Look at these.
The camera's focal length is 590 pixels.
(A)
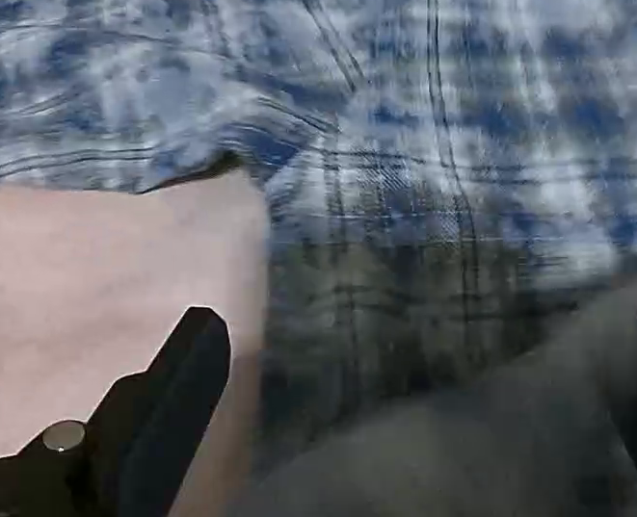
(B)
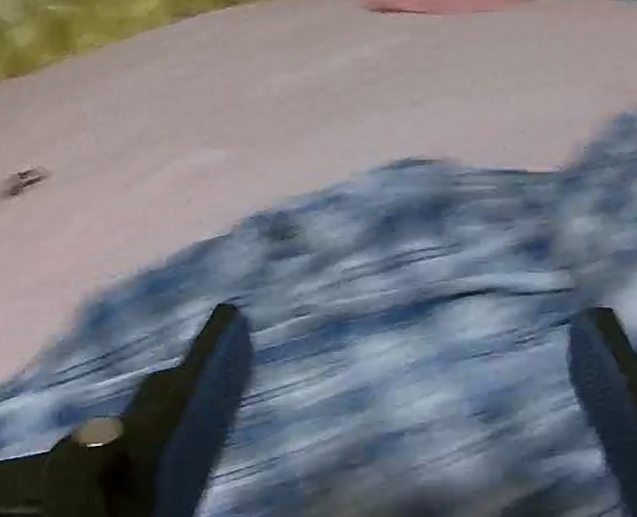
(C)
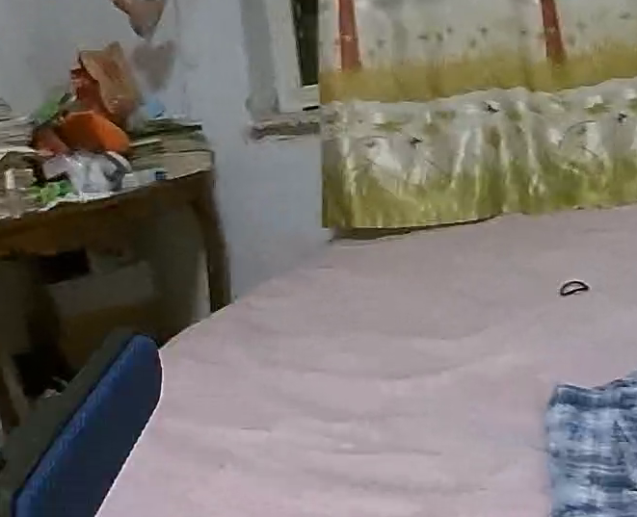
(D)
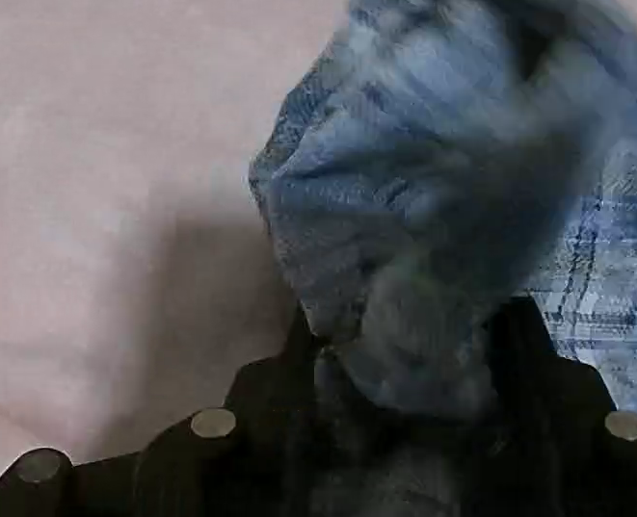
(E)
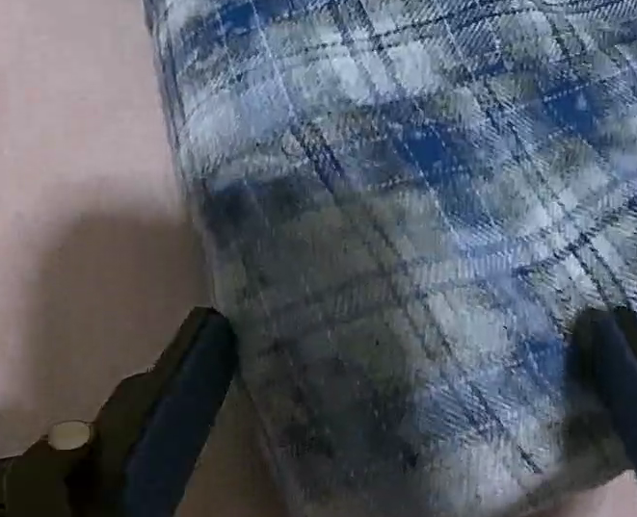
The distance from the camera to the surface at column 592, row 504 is 13.7 cm.
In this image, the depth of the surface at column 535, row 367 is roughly 11.1 cm.
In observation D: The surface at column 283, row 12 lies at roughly 19.3 cm from the camera.
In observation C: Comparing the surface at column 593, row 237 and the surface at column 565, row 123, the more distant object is the surface at column 565, row 123.
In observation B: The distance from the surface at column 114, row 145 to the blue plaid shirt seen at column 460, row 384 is 52.5 cm.
